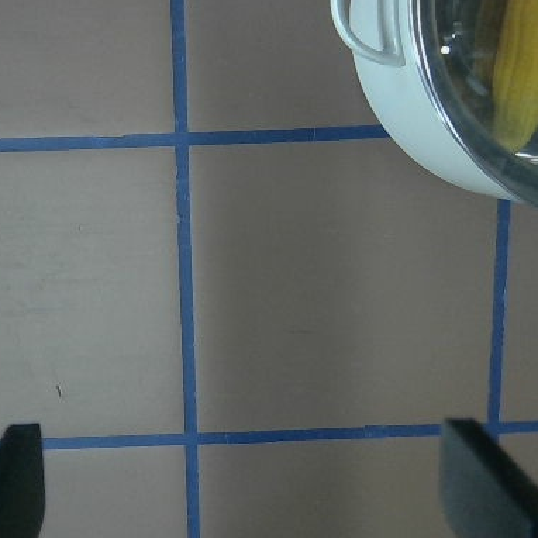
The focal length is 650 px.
shift to point the fingers at the lid seen at (521, 6): right: 189 mm and up: 150 mm
fingertip-to-pot seen at (417, 13) distance: 258 mm
fingertip approach distance the lid seen at (521, 6): 246 mm
